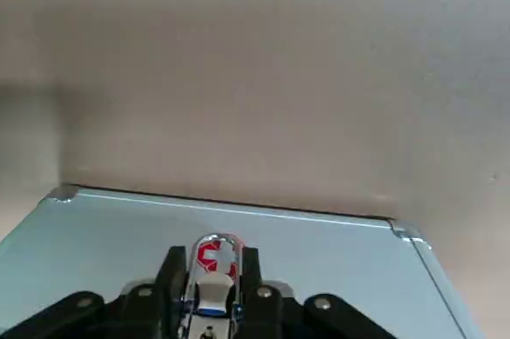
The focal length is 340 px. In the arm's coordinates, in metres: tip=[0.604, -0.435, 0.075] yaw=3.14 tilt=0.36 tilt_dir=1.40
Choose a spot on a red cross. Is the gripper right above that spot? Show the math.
Red cross: pixel (212, 254)
Where the gripper would land: (215, 265)
Error right in the picture ≈ -0.004 m
Error up in the picture ≈ -0.010 m (as if seen from straight overhead; perspective puts the point's pixel above the landing spot)
Picture right, in the arm's axes = (cos(yaw), sin(yaw)) = (cos(3.14), sin(3.14)) = (-1.000, 0.002)
Picture up, in the arm's axes = (-sin(yaw), cos(yaw)) = (-0.002, -1.000)
Move = error right × picture right + error up × picture up = -0.004 × (-1.000, 0.002) + (-0.010) × (-0.002, -1.000) = (0.004, 0.010) m
New position = tip + move = (0.604, -0.435) + (0.004, 0.010) = (0.608, -0.425) m
Distance to move = √(0.004² + 0.010²) = 0.011 m
Lined up (within 0.02 m)? 0.011 < 0.02, so yes
